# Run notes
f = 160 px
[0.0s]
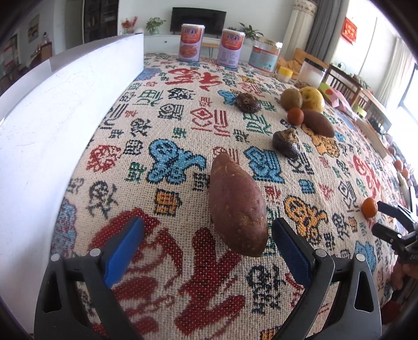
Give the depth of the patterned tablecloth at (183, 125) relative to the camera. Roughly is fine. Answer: 19 centimeters
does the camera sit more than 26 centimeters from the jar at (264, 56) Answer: Yes
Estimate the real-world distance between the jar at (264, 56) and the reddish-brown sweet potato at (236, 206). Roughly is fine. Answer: 47 centimeters
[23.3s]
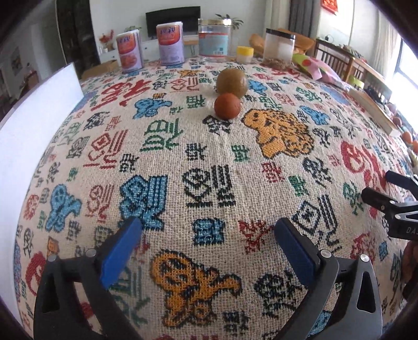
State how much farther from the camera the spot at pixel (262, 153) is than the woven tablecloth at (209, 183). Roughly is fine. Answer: 2 centimeters
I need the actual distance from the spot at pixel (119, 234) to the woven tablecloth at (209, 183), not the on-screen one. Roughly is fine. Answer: 8 centimeters
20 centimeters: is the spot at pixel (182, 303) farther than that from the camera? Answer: No
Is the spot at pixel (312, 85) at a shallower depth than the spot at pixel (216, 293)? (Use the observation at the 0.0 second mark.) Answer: No
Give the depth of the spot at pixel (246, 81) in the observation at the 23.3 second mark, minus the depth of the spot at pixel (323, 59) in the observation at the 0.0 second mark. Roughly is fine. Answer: -125 centimeters
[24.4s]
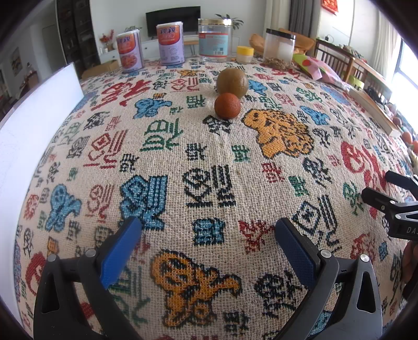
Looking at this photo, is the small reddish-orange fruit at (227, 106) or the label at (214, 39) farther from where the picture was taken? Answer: The label
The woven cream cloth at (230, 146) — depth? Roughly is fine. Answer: 16 centimeters
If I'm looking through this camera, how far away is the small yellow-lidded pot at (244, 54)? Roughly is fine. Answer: 33 centimeters
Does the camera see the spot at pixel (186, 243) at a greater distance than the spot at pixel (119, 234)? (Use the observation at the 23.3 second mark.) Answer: Yes
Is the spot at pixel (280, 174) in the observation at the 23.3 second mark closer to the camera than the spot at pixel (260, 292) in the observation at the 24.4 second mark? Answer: No
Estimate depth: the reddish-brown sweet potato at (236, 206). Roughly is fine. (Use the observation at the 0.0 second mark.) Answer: 10 centimeters
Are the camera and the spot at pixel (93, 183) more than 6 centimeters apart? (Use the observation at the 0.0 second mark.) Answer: Yes
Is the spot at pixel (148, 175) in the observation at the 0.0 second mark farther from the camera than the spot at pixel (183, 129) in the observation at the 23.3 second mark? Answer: No
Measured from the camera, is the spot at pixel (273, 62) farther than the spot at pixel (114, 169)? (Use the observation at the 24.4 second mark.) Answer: Yes
